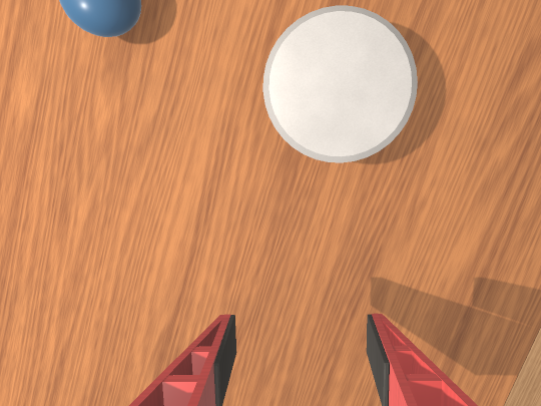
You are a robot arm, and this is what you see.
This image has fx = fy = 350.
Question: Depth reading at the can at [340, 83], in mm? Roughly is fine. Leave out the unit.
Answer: 188

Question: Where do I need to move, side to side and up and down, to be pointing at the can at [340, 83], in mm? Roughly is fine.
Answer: right by 21 / up by 107

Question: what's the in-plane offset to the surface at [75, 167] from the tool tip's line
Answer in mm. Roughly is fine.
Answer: left by 157 / up by 54

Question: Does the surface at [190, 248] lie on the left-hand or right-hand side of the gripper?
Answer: left

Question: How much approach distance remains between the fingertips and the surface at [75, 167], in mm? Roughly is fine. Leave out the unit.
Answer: 106

